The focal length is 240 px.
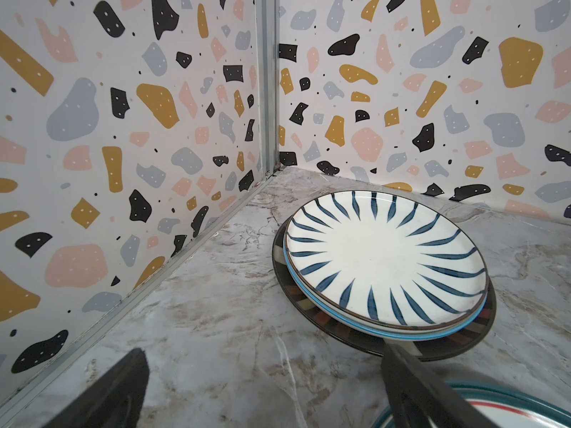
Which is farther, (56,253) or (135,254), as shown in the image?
(135,254)

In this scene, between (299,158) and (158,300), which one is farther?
(299,158)

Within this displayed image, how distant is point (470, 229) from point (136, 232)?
1.541 feet

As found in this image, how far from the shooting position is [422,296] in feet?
0.77

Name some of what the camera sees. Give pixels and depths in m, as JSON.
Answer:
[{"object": "black-striped plate", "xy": [385, 259], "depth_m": 0.274}]

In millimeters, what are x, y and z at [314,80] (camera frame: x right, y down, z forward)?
(52, -235, 470)

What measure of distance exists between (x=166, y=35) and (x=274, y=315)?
0.34m

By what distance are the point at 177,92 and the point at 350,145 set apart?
32.8cm

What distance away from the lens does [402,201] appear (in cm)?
34.4

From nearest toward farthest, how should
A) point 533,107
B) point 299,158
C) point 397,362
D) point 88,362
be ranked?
point 397,362 < point 88,362 < point 533,107 < point 299,158

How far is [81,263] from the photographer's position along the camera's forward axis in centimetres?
25.2

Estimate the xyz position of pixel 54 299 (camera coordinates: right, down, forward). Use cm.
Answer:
(-24.9, 8.6, 23.2)

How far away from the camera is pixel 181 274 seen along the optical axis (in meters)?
0.28

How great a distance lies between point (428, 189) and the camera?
0.48 m

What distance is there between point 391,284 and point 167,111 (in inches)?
13.23

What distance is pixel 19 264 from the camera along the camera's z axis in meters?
0.20

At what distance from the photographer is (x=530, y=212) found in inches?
16.93

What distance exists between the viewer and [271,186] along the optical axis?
0.46 m
